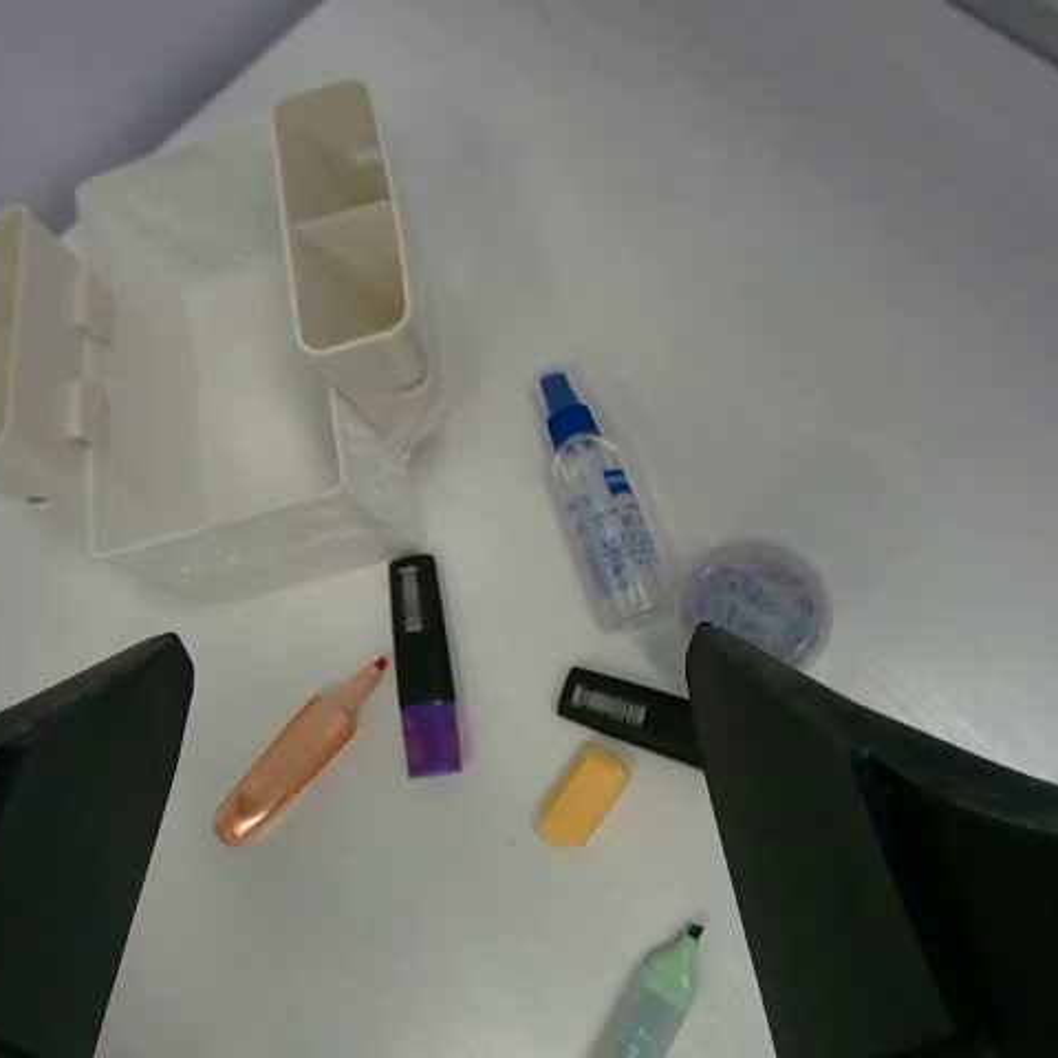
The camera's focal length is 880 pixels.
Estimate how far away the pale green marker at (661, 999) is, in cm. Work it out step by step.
True span ≈ 2.4 cm
Edges: (631, 983), (687, 1014)
Span in pixels = √((687 − 631)² + (1014 − 983)²) = 64 px
Depth = focal length × true span ÷ span in pixels = 880 × 2.4 ÷ 64 = 33.0 cm
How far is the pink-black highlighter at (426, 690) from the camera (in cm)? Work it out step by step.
True span ≈ 10.2 cm
Edges: (410, 557), (436, 773)
Span in pixels = √((436 − 410)² + (773 − 557)²) = 218 px
Depth = focal length × true span ÷ span in pixels = 880 × 10.2 ÷ 218 = 41.2 cm
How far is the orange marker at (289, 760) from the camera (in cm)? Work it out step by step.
True span ≈ 11.3 cm
Edges: (218, 832), (386, 664)
Span in pixels = √((386 − 218)² + (832 − 664)²) = 238 px
Depth = focal length × true span ÷ span in pixels = 880 × 11.3 ÷ 238 = 41.8 cm
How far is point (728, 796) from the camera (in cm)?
12.8
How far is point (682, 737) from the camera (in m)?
0.365
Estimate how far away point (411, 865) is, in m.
0.397
